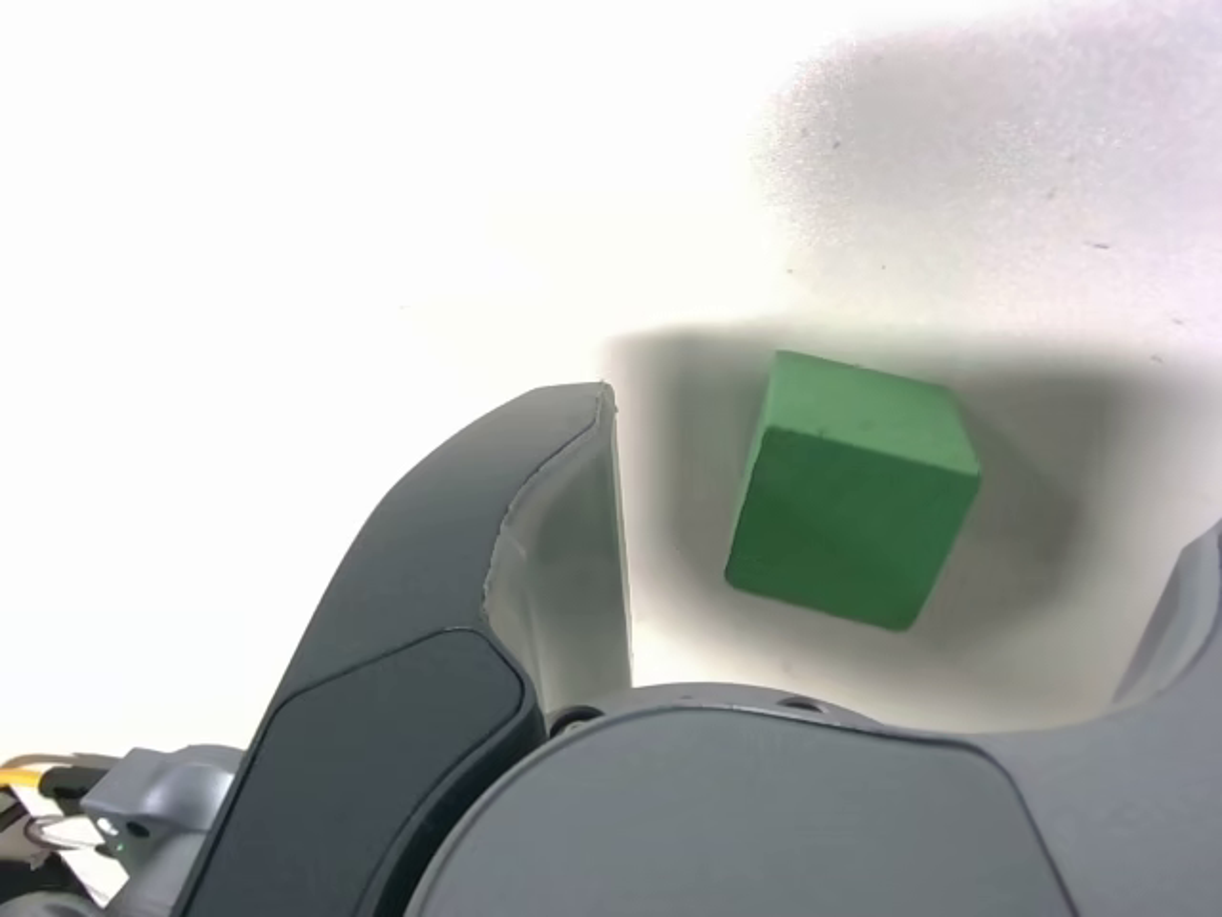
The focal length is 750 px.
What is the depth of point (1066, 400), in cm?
16.0
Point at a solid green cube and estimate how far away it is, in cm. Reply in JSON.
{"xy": [863, 469], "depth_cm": 13.8}
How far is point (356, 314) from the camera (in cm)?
19.6
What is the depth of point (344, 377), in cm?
20.7
